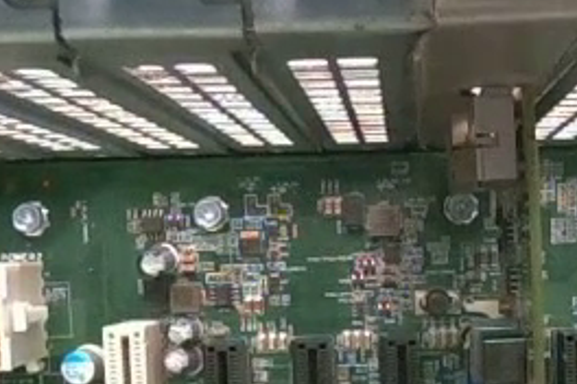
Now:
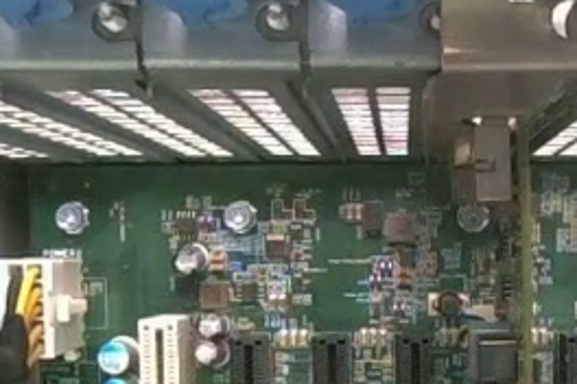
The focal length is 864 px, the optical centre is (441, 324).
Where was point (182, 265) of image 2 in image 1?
[148, 266]
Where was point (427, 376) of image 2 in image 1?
[415, 380]
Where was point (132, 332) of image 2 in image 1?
[97, 340]
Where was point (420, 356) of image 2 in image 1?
[407, 359]
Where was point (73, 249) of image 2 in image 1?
[32, 253]
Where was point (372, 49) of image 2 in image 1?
[327, 10]
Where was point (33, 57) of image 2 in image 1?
out of view
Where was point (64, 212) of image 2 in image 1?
[21, 213]
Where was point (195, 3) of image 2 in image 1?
out of view
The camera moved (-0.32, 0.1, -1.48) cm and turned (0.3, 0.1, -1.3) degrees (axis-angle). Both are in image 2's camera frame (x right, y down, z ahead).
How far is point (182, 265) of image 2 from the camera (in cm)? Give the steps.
Match in image 1: (148, 266)
Lens distortion: small
With the camera's turn undone = (148, 266) rotated by (-0.3, -0.1, 1.3) degrees = (148, 264)
Disparity in x = 148 - 182 = -34 px
Pixels from centre = 148 - 441 = -293 px
Depth = (focal length * move right - pixels from centre * move ahead) / disparity = (864 * (-0.32) - (-293) * (-1.48)) / (-34) = (-276.48 - 433.64) / (-34) = -710.12 / (-34) = 20.9 cm
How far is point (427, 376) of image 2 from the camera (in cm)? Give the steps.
Match in image 1: (415, 380)
Lens distortion: small
With the camera's turn undone = (415, 380) rotated by (-0.3, -0.1, 1.3) degrees = (412, 384)
Disparity in x = 412 - 427 = -15 px
Pixels from centre = 412 - 441 = -29 px
Depth = (focal length * move right - pixels from centre * move ahead) / disparity = (864 * (-0.32) - (-29) * (-1.48)) / (-15) = (-276.48 - 42.92) / (-15) = -319.4 / (-15) = 21.3 cm
